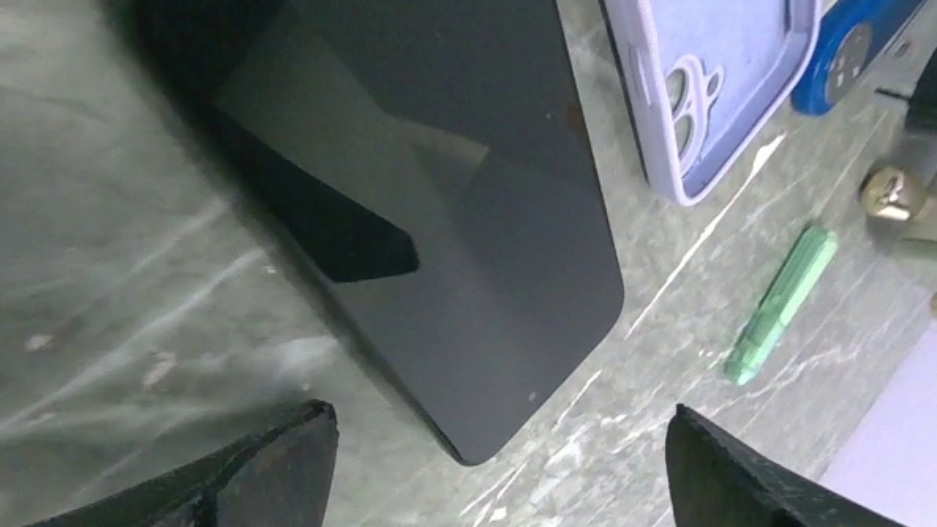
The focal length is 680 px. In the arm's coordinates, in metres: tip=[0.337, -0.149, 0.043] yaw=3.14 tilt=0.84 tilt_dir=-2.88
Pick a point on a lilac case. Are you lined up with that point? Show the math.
Lilac case: at (713, 11)
Going straight down, the gripper lands at: (425, 363)
Error right in the picture ~ 0.103 m
Error up in the picture ~ 0.061 m
Picture right, in the arm's axes = (cos(yaw), sin(yaw)) = (cos(3.14), sin(3.14)) = (-1.000, 0.002)
Picture up, in the arm's axes = (-sin(yaw), cos(yaw)) = (-0.002, -1.000)
Move = error right * picture right + error up * picture up = 0.103 * (-1.000, 0.002) + 0.061 * (-0.002, -1.000) = (-0.103, -0.061) m
Goal = tip + move = (0.337, -0.149) + (-0.103, -0.061) = (0.234, -0.210) m
Distance to move = sqrt((-0.103)**2 + (-0.061)**2) = 0.120 m
Lined up (within 0.02 m)? 0.120 >= 0.02, so no
